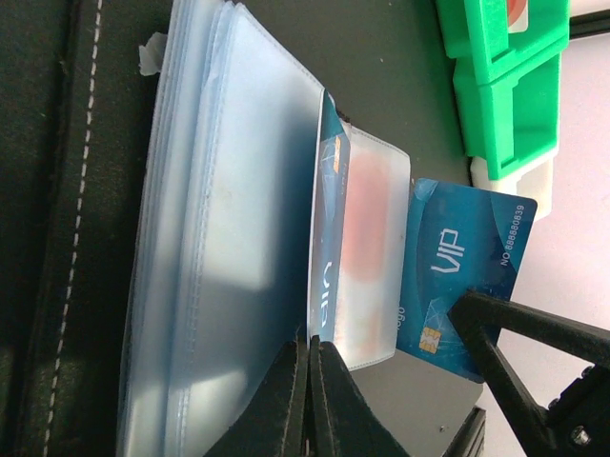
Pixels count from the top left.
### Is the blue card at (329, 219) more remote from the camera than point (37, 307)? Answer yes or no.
Yes.

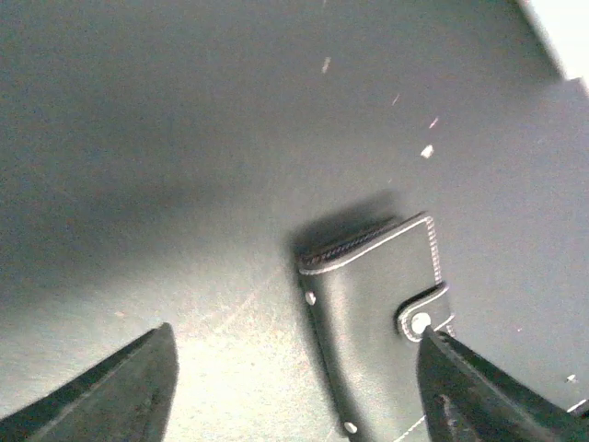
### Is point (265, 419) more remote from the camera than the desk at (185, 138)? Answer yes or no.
Yes.

